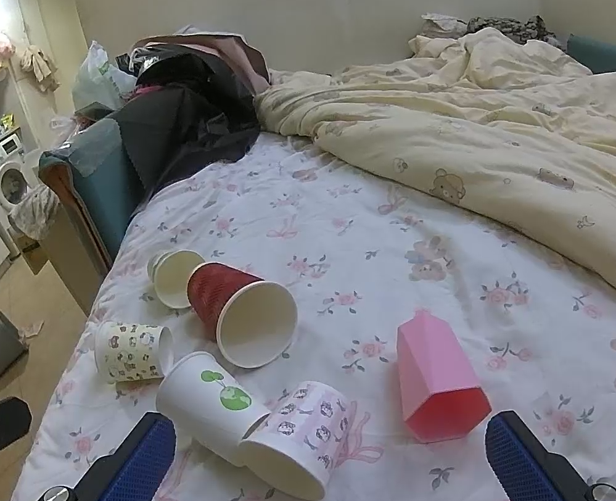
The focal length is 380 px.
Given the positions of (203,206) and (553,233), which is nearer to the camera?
(553,233)

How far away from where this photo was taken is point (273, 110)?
93.6cm

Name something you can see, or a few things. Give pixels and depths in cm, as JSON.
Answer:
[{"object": "cartoon-print cup", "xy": [133, 354], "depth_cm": 33.3}, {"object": "pink-patterned paper cup", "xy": [303, 440], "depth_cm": 22.1}, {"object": "red ribbed cup", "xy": [241, 317], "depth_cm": 34.2}, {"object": "green-print cup", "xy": [206, 403], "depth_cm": 25.7}, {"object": "cream bear-print quilt", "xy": [592, 157], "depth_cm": 45.0}, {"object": "pink plastic cup", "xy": [438, 385], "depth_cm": 23.2}]

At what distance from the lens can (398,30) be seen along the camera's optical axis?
4.496 feet

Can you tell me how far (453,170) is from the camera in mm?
488

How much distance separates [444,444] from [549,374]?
11.4cm

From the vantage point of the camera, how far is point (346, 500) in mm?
227

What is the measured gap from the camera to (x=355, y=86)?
0.841 m

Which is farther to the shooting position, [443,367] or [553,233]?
[553,233]

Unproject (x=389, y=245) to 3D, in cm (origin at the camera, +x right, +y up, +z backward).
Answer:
(10.4, 0.7, -48.0)

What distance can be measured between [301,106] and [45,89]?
2.815 metres

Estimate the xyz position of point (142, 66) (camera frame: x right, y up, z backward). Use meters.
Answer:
(-0.550, 0.629, -1.076)

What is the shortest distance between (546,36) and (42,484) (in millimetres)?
1903

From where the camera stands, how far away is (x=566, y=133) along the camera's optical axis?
22.73 inches

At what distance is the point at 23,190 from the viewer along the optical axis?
225.8cm

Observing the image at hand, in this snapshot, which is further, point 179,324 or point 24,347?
point 24,347

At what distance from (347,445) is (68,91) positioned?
3.460 m

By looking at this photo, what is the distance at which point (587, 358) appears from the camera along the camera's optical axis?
26.2 centimetres
